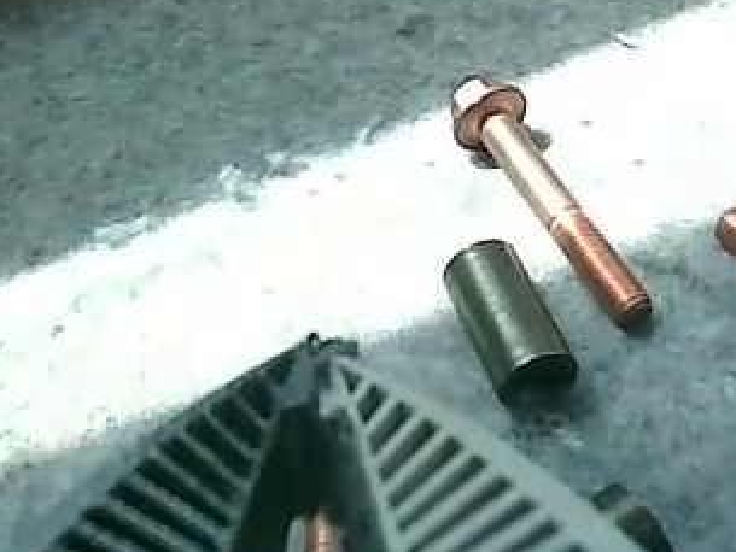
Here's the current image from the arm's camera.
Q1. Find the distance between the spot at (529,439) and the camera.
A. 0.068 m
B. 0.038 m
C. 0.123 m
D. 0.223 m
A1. D. 0.223 m

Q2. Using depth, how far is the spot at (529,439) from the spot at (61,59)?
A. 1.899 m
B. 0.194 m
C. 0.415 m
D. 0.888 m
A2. B. 0.194 m

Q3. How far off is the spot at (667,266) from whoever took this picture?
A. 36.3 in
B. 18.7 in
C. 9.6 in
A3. C. 9.6 in

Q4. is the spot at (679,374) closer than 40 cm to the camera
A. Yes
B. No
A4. A. Yes

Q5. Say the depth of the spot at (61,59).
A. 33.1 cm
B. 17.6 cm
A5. A. 33.1 cm

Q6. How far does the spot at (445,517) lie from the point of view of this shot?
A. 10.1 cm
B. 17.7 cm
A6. A. 10.1 cm

